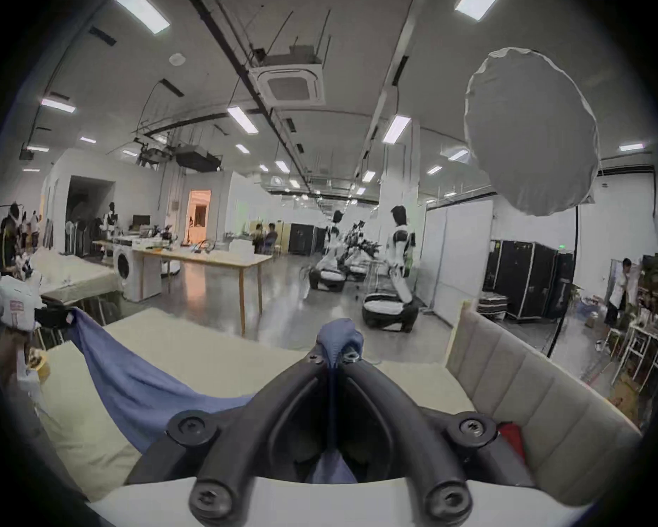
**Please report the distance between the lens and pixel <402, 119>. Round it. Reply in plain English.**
Close to 2.9 m.

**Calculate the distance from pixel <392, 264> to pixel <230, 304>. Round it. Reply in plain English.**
Around 2.3 m.

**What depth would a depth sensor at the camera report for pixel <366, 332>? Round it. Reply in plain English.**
I'd say 2.3 m.

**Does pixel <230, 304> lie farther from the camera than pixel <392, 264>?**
Yes.

